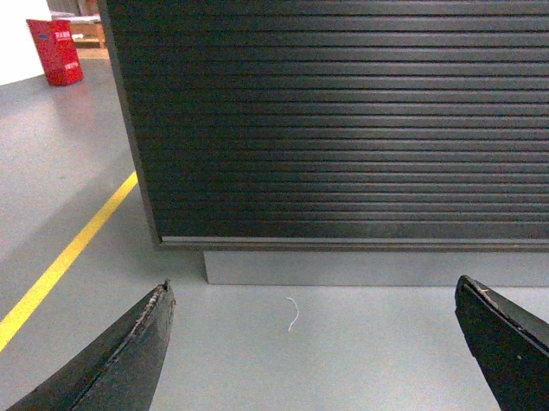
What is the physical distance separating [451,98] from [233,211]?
1.529 feet

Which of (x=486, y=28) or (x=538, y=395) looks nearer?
(x=538, y=395)

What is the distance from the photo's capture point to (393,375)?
684mm

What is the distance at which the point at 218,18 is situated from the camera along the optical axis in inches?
22.43

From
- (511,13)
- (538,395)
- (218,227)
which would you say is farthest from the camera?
(218,227)

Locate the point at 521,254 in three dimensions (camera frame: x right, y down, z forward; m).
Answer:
(0.590, 0.117, 0.807)

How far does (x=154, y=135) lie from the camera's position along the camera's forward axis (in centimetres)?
66.0

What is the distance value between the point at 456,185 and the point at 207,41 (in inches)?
21.12

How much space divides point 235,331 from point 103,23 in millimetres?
642

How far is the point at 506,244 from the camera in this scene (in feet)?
2.48

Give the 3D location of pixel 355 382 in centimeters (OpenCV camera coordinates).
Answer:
(16.2, 35.5, 67.8)

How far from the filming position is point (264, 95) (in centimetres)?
61.2

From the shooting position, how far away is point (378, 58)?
0.59m

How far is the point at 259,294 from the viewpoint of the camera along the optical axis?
34.58 inches

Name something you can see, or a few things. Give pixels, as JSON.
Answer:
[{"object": "red bin", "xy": [55, 50]}]

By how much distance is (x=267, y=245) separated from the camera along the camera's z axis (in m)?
0.78

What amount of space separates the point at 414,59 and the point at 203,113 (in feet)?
1.24

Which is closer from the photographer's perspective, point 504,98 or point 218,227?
point 504,98
